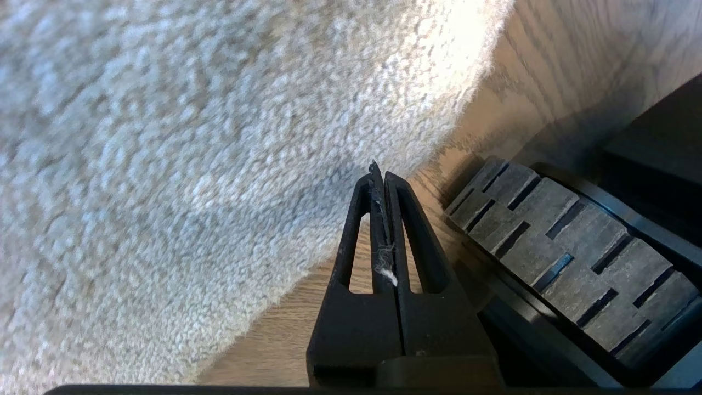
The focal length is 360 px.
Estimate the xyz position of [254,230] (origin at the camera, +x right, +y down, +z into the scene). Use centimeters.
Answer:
(-4.5, 1.3, 16.5)

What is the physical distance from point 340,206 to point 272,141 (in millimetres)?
57

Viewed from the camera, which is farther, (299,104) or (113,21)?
(299,104)

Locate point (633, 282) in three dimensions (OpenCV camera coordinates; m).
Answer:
(0.136, 0.038, 0.170)

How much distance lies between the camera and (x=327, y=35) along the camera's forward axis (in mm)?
128

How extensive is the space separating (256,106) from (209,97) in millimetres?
17

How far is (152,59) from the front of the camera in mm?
101

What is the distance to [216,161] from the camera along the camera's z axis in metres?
0.13

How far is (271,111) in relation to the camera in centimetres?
13.4

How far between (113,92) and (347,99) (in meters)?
0.08

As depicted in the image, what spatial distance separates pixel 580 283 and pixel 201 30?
0.20 m

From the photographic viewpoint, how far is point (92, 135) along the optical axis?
0.10m

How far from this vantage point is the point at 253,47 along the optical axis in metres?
0.12

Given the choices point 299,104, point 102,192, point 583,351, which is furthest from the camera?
point 583,351

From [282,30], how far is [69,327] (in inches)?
5.35

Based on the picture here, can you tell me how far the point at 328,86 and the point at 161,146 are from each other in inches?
2.55

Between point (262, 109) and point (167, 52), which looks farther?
point (262, 109)

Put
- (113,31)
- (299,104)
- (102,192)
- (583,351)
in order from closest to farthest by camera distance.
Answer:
(113,31)
(102,192)
(299,104)
(583,351)

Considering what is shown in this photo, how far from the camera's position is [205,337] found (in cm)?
18.7

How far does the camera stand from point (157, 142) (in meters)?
0.12

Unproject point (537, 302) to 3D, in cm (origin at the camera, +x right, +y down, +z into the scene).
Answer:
(10.2, 5.4, 19.4)

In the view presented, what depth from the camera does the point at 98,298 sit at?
0.14m

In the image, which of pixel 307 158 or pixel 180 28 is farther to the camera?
pixel 307 158
